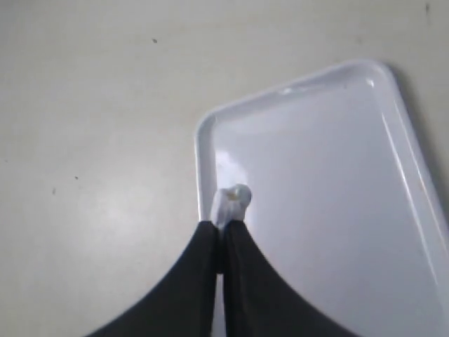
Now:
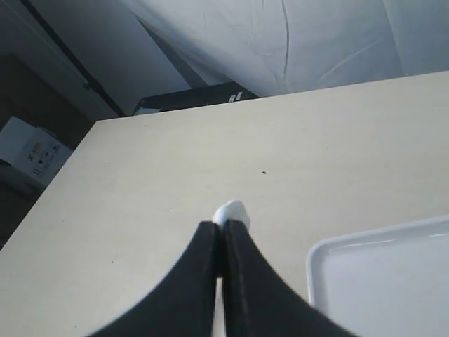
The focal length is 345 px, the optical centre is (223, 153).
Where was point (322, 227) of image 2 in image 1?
[212, 95]
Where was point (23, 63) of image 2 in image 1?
out of view
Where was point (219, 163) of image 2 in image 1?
[104, 32]
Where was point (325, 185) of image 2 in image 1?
[216, 45]
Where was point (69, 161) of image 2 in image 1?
out of view
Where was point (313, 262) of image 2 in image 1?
[201, 136]
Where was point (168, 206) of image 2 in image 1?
[55, 93]
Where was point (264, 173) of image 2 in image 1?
[152, 38]
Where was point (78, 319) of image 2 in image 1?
out of view
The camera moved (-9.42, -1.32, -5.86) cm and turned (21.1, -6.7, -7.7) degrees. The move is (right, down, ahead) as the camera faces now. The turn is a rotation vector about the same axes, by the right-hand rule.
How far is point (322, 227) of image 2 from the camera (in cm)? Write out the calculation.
In image 1: (212, 95)
Lens distortion: small
Corrected for the turn = (212, 95) rotated by (-21.1, 6.7, 7.7) degrees = (252, 225)
Shift in x = 252 - 322 = -70 px
Pixels from centre = 252 - 223 = 29 px
Depth = (focal length · move right - pixels from centre · move ahead) / shift = (345 · (-9.42) - 29 · (-5.86)) / (-70) = (-3249.9 - (-169.94)) / (-70) = -3079.96 / (-70) = 44.0 cm
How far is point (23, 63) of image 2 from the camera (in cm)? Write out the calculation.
In image 1: out of view, so can't triangulate
Depth by eye ≈ 182.5 cm
